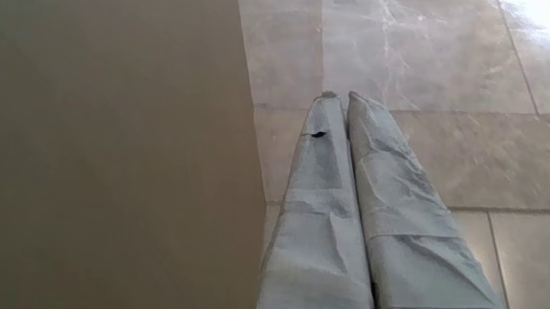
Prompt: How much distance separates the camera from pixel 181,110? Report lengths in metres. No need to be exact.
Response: 0.41 metres

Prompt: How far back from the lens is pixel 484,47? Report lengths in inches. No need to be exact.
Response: 47 inches

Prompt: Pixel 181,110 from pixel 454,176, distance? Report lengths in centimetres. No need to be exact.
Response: 68 centimetres

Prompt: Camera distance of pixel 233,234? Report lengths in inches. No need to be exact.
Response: 25 inches

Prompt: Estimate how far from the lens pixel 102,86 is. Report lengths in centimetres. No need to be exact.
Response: 27 centimetres

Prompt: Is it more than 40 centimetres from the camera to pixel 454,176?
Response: Yes

